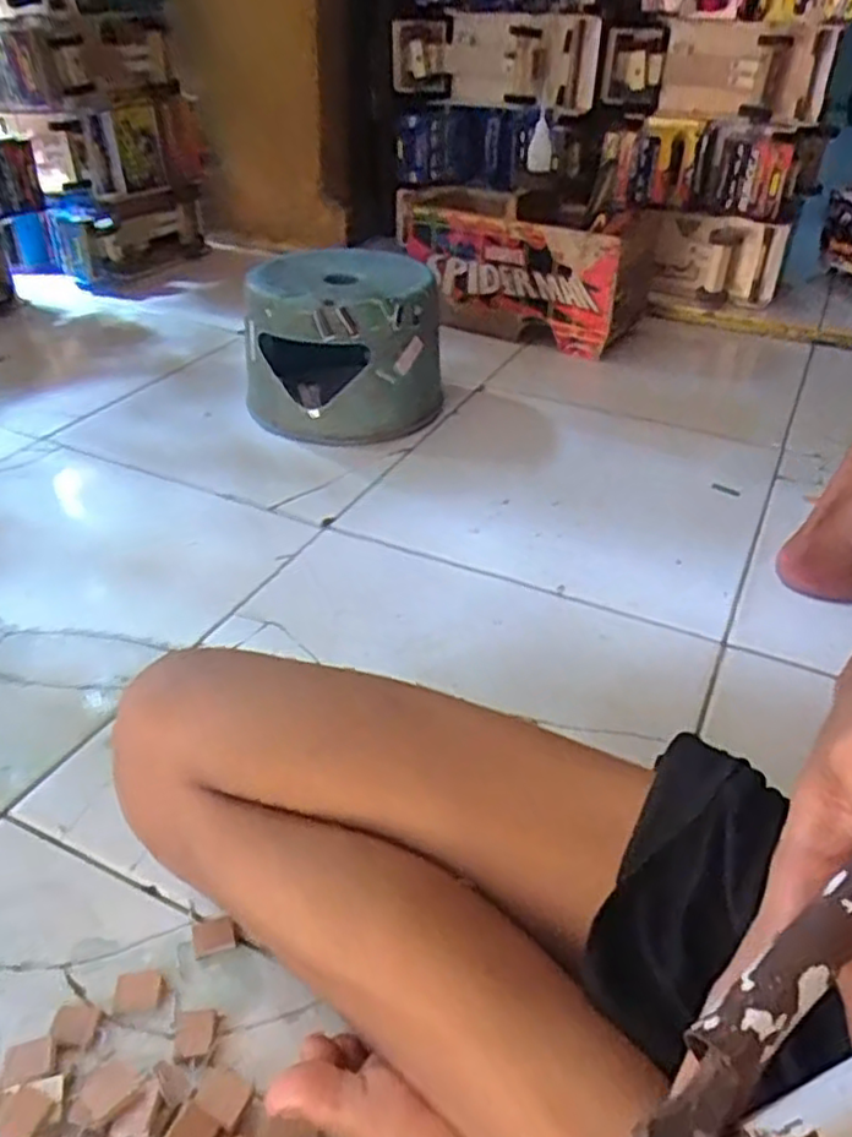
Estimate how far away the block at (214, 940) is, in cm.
46.5
